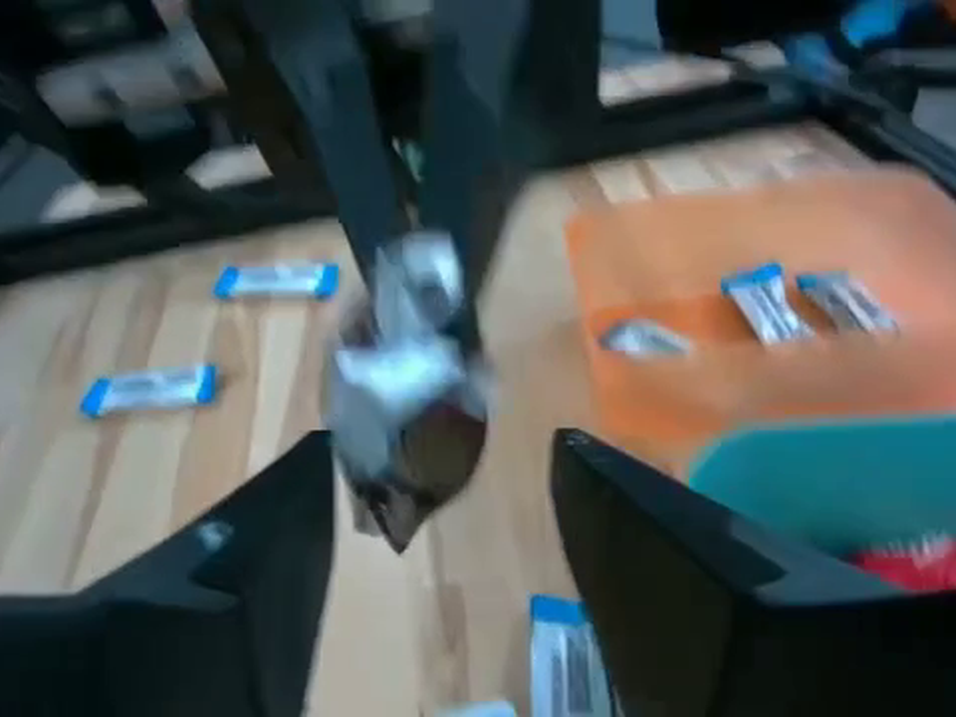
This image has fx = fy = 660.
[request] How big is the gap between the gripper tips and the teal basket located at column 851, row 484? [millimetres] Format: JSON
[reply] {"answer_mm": 199}
